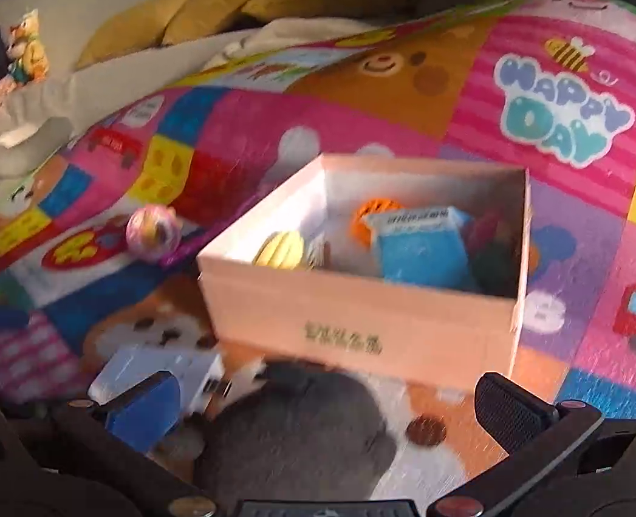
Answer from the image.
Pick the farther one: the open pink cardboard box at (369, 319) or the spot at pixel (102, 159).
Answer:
the spot at pixel (102, 159)
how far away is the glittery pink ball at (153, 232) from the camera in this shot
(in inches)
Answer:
16.2in
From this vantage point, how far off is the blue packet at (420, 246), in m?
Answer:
0.301m
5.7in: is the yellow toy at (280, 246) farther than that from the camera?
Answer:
yep
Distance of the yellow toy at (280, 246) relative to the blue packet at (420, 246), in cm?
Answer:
10.5cm
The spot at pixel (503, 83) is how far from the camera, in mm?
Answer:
394mm
